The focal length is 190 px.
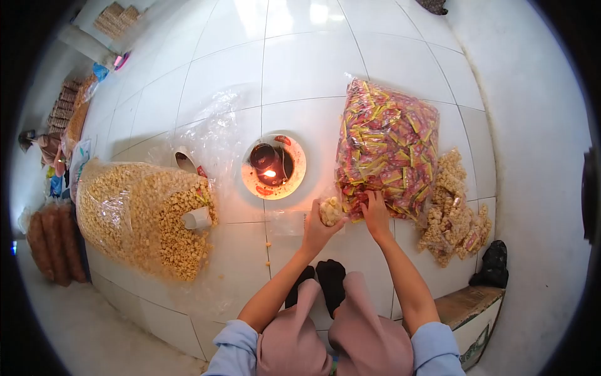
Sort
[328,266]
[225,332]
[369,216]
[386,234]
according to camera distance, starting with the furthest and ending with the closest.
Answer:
1. [328,266]
2. [369,216]
3. [386,234]
4. [225,332]

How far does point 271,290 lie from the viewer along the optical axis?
1.068 feet

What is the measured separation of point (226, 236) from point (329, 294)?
36.6cm

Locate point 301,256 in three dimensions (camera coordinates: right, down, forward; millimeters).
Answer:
(-3, 126, 385)

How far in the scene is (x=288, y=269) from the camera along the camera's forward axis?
1.178ft

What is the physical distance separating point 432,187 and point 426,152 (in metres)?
0.119

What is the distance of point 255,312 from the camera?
29.5 centimetres

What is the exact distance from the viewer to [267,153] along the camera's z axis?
20.26 inches

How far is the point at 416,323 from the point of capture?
0.228 m

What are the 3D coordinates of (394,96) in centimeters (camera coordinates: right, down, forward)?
(26.3, -28.5, 45.4)

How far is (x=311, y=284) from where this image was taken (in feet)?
1.148

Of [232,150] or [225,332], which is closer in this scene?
[225,332]

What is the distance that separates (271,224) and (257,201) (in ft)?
0.280

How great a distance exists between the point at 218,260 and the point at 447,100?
3.597 feet

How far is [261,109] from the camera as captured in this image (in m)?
0.617

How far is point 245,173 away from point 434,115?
0.612 m

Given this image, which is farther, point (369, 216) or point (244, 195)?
point (244, 195)

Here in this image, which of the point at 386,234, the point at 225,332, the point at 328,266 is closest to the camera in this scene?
the point at 225,332

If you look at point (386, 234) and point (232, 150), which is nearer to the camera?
point (386, 234)

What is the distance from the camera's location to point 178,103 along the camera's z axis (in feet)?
2.151

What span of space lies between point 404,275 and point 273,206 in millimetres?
402

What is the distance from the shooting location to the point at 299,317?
0.858 feet

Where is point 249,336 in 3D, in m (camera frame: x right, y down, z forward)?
(-0.087, 0.228, 0.240)
